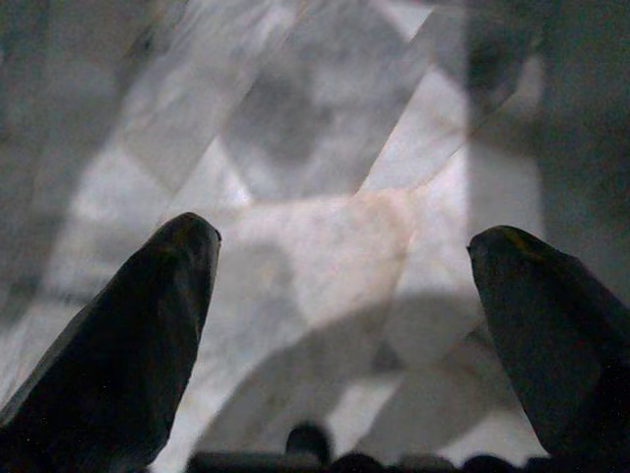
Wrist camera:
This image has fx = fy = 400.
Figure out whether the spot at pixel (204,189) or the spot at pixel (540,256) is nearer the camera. spot at pixel (540,256)
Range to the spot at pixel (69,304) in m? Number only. 0.690
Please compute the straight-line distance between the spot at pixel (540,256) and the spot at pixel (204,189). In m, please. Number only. 0.703
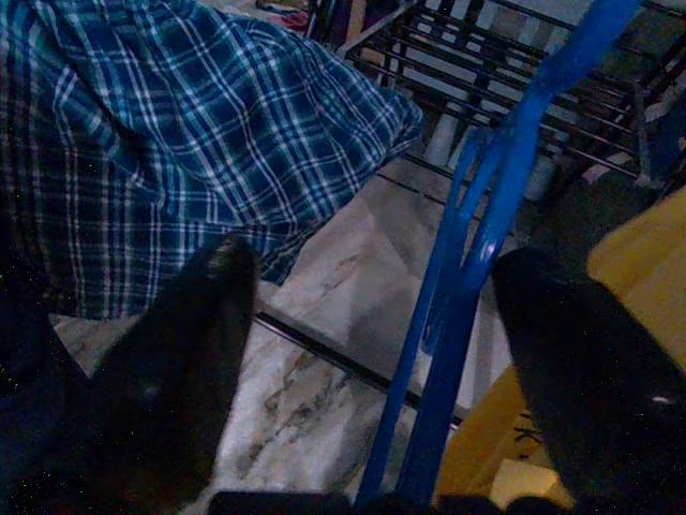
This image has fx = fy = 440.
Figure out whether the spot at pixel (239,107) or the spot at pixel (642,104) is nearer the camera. spot at pixel (239,107)
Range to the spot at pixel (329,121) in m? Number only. 0.222
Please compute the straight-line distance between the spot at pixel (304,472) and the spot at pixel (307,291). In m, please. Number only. 0.350
